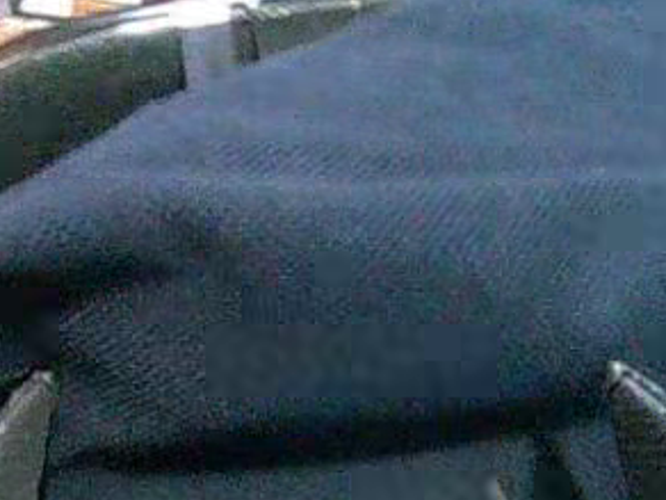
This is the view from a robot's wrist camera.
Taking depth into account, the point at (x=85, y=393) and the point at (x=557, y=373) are 2.2 inches apart.
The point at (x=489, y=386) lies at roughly 4.5 inches from the camera.
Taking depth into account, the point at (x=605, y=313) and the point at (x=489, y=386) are 0.6 inches apart.
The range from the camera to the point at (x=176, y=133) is 5.1 inches.
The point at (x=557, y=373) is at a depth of 4.5 inches.
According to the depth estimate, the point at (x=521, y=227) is 4.6 inches from the camera.
